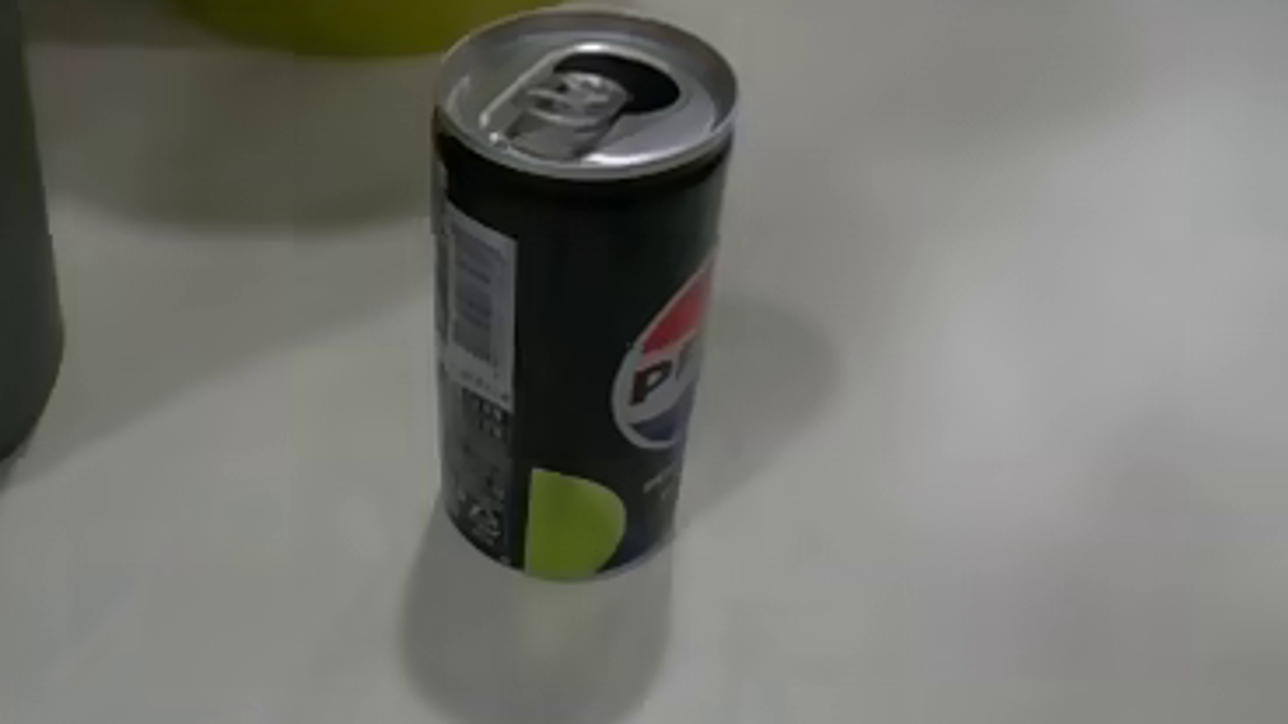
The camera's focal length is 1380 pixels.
object length the can ... 11.2 centimeters
width of the can in scene ... 5.0 centimeters
